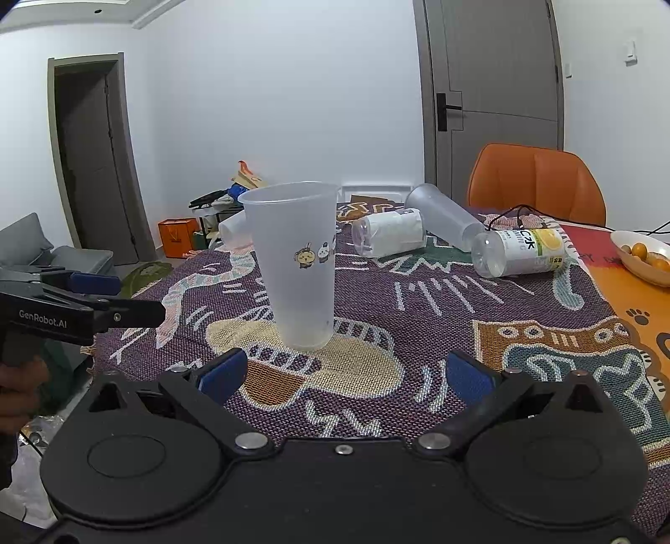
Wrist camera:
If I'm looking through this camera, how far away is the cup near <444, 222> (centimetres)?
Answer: 48.8
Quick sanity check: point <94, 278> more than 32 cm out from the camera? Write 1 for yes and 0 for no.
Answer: 0
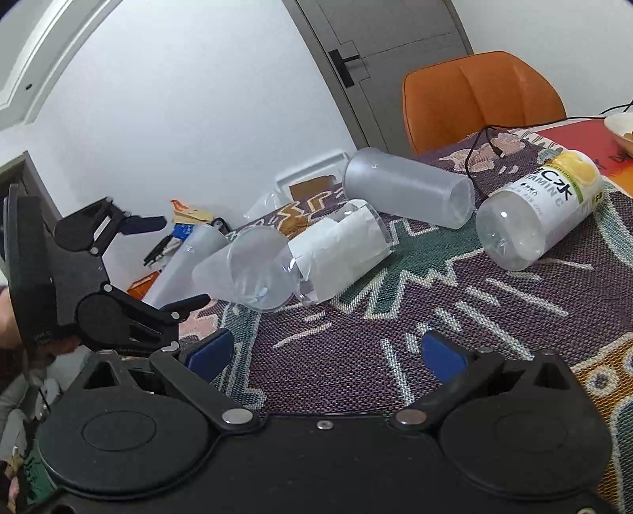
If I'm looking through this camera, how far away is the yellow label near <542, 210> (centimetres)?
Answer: 16.5
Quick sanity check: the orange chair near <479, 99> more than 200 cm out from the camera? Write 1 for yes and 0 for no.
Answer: 0
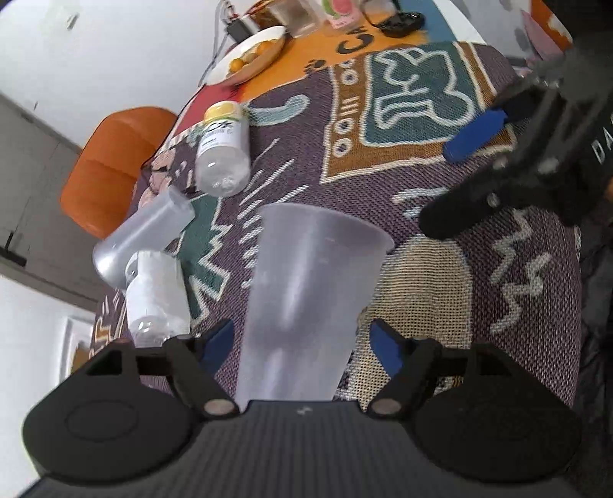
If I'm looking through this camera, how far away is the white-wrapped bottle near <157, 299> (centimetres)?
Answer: 24.7
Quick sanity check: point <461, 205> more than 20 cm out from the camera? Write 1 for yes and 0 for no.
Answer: 0
